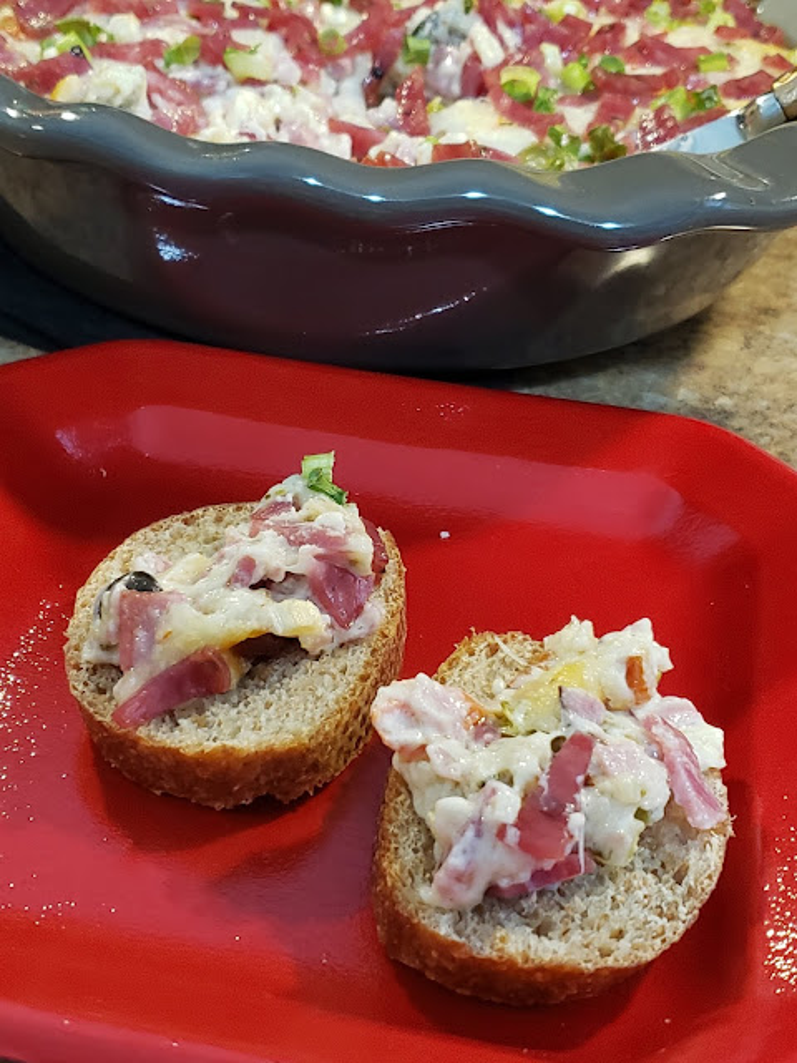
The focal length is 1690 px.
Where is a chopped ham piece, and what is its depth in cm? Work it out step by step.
Location: (555, 803)
Edges: (533, 857), (581, 734)
Size in pixels = √((581 - 533)² + (857 - 734)²) = 132 px
True size ≈ 2.3 cm
Distance from the camera = focal length × true size / size in pixels = 1690 × 2.3 / 132 = 29.4 cm
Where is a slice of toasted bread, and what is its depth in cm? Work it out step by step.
Location: (547, 919)
Edges: (377, 836), (683, 932)
Size in pixels = √((683 - 377)² + (932 - 836)²) = 321 px
True size ≈ 5.7 cm
Distance from the camera = focal length × true size / size in pixels = 1690 × 5.7 / 321 = 30.0 cm
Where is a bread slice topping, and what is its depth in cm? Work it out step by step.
Location: (548, 764)
Edges: (415, 804), (718, 728)
Size in pixels = √((718 - 415)² + (804 - 728)²) = 312 px
True size ≈ 5.5 cm
Distance from the camera = focal length × true size / size in pixels = 1690 × 5.5 / 312 = 29.8 cm
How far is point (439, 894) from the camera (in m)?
0.294
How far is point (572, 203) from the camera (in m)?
0.339
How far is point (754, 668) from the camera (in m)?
0.349
